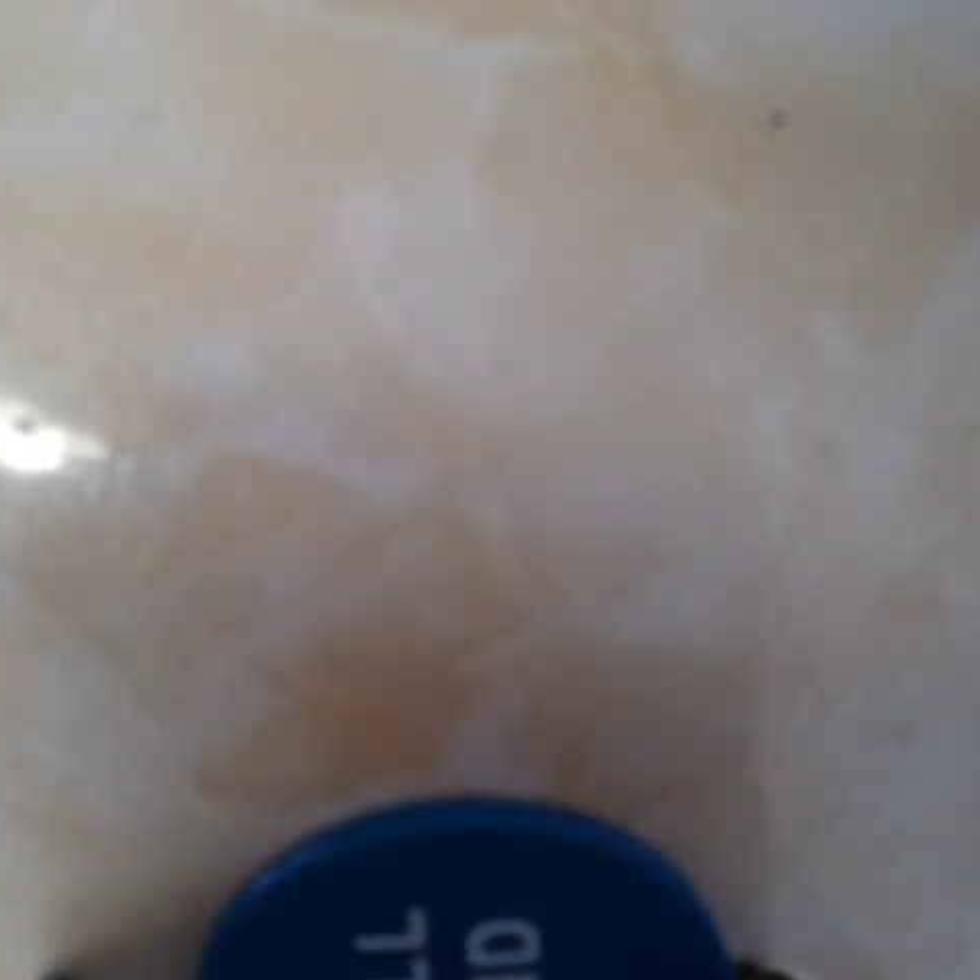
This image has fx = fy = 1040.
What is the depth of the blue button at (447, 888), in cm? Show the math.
Actual size ≈ 3.8 cm
Edge pixels: (242, 888), (692, 888)
Apparent size = 692 - 242 = 450 px
Depth = focal length * actual size / apparent size = 1040 * 3.8 / 450 = 8.8 cm
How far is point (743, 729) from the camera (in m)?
0.08
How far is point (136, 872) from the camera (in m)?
0.09
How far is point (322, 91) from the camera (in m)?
0.06
